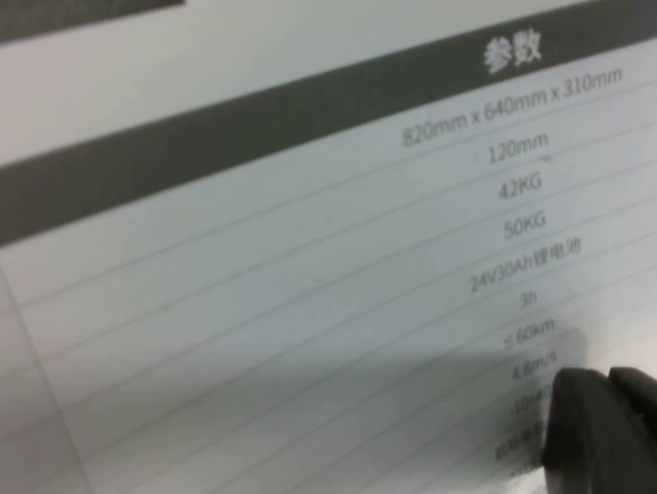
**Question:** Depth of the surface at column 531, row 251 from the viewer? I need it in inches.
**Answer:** Approximately 4.3 inches.

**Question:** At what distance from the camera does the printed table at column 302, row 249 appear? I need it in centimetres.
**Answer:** It's 9.2 centimetres away.

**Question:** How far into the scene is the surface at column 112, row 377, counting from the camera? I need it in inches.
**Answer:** 3.3 inches.

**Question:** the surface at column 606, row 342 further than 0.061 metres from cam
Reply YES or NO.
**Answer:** YES

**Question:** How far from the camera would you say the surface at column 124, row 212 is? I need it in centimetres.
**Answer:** I'd say 8.1 centimetres.

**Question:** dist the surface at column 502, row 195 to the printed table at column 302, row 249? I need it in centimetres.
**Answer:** The distance is about 3.3 centimetres.

